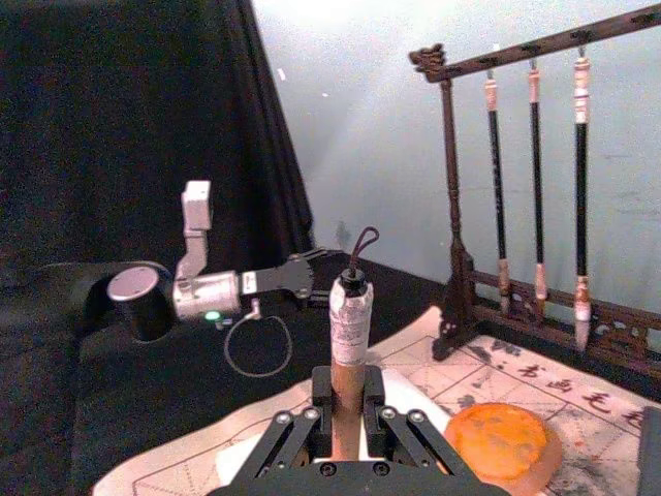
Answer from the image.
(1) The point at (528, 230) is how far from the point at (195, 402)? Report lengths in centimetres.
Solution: 50.7 cm
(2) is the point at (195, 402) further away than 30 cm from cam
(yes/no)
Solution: yes
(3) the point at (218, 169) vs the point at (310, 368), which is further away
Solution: the point at (218, 169)
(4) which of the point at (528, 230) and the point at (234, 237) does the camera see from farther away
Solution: the point at (234, 237)
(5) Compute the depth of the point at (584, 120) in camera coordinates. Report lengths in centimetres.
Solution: 32.8 cm
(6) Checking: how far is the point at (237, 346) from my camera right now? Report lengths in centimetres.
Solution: 66.8 cm
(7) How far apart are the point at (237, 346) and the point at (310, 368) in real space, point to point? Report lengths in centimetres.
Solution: 16.2 cm
